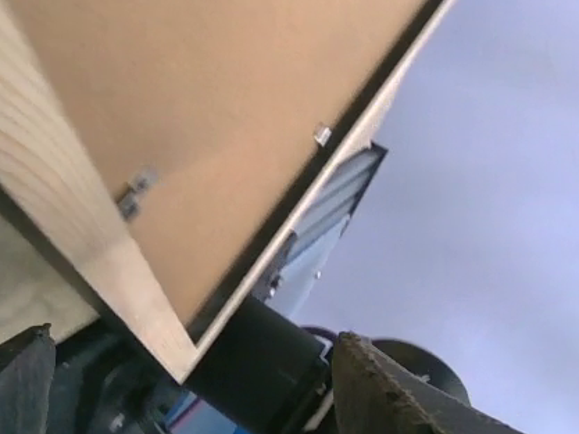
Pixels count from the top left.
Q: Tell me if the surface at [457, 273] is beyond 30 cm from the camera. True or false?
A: True
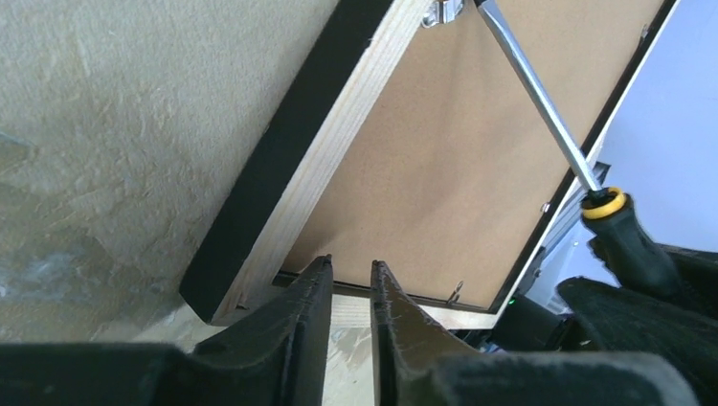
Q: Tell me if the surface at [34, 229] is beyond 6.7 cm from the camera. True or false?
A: True
